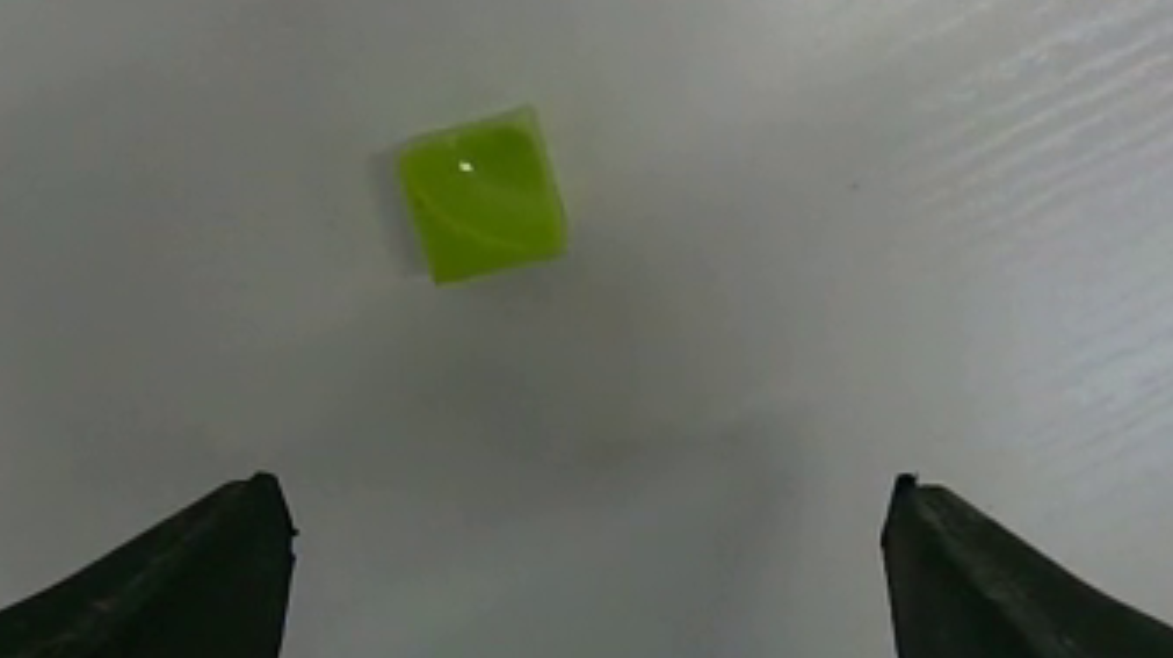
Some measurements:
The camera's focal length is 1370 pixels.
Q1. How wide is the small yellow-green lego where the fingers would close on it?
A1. 1.7 centimeters

